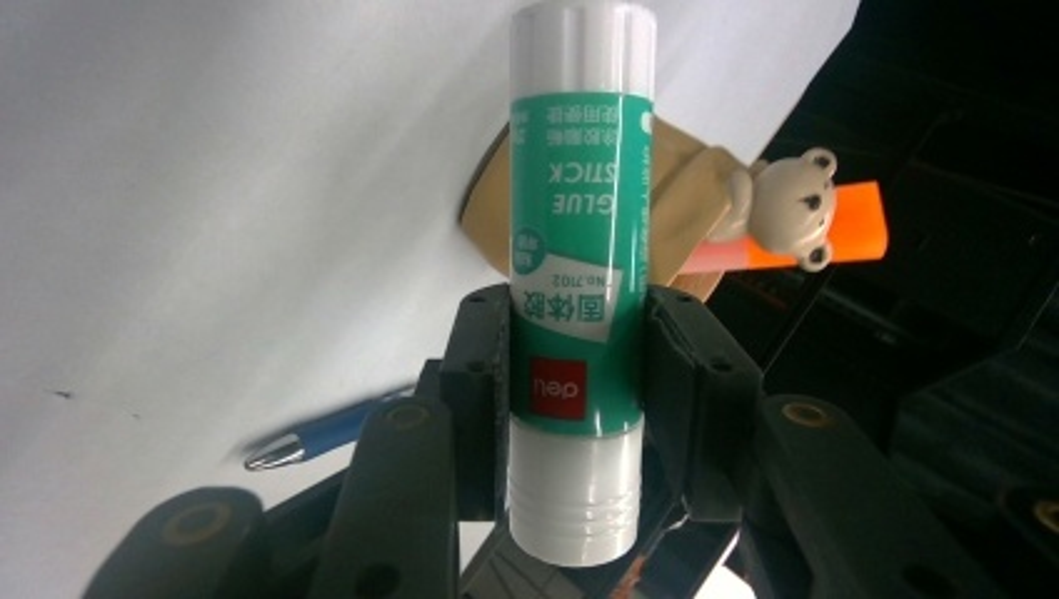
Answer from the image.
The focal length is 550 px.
Would the glue stick at (583, 43) have to shift left in the image to move horizontally toward the orange marker at (857, 238)?
[A] yes [B] no
[B] no
For someone behind the camera facing the same way, is the orange marker at (857, 238) on their left-hand side?
[A] yes [B] no
[B] no
